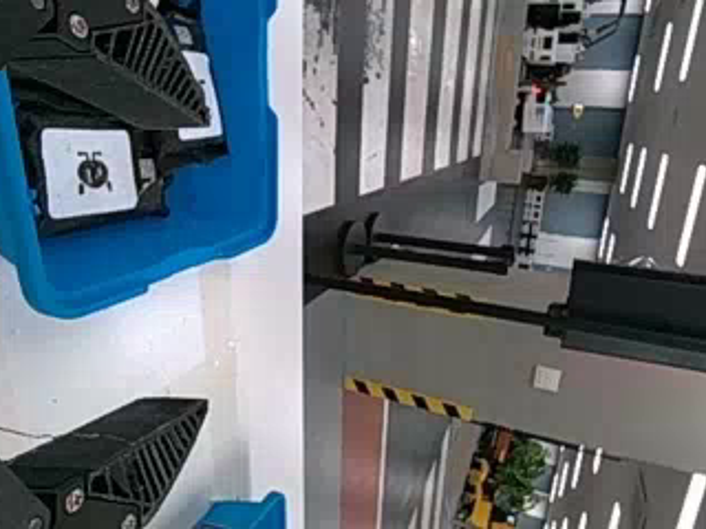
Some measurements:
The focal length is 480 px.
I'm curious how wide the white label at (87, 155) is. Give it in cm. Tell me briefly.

6.1 centimeters

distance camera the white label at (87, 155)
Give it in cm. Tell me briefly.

I'd say 31.4 centimeters.

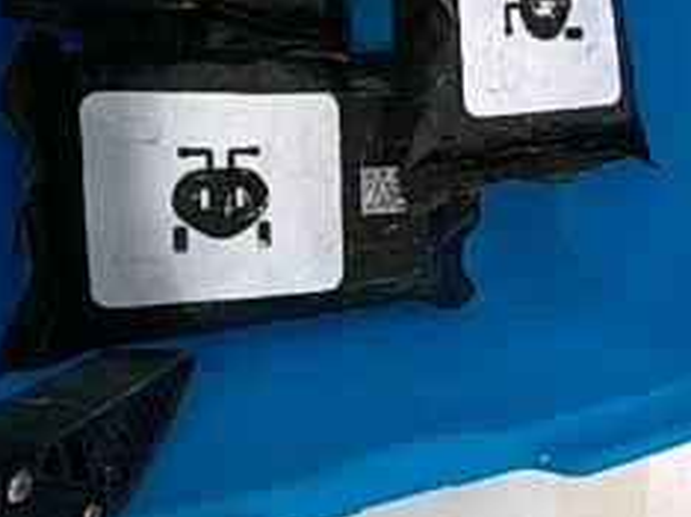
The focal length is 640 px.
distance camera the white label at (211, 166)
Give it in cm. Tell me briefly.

I'd say 16.8 centimeters.

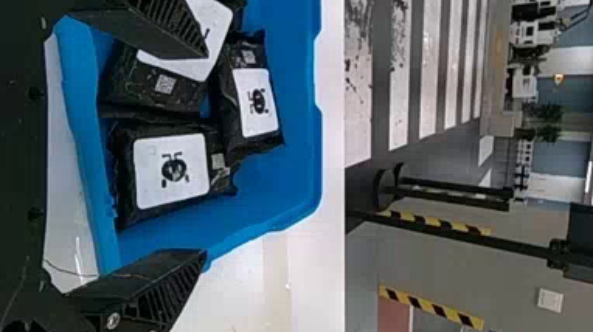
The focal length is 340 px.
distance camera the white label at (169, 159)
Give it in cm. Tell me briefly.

I'd say 28.0 centimeters.

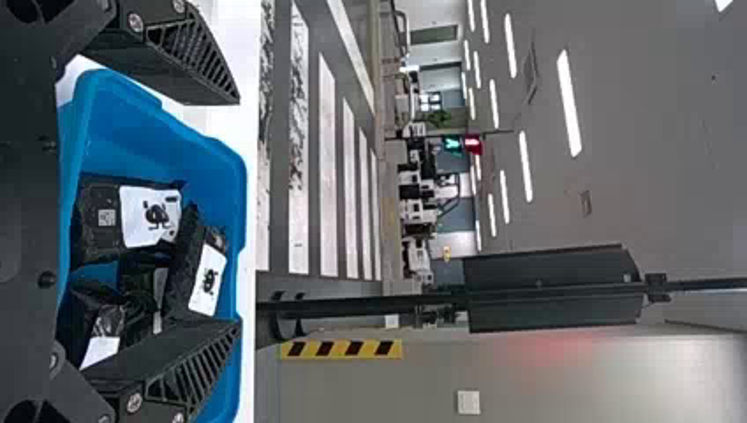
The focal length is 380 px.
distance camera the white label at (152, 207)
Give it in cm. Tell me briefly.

I'd say 36.6 centimeters.

